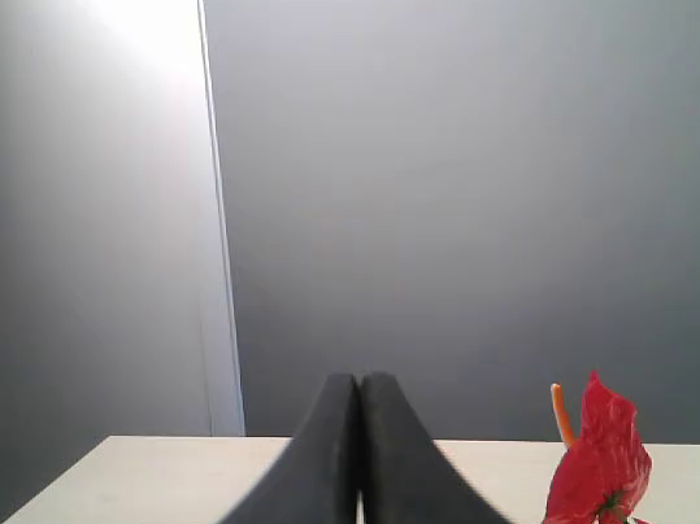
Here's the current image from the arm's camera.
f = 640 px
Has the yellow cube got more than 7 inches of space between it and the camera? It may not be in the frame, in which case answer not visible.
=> not visible
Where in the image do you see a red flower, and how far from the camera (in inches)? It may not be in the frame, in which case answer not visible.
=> column 603, row 463, 12.6 inches
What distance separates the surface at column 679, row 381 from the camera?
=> 35.1 inches.
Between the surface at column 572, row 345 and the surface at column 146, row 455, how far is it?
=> 22.5 inches.
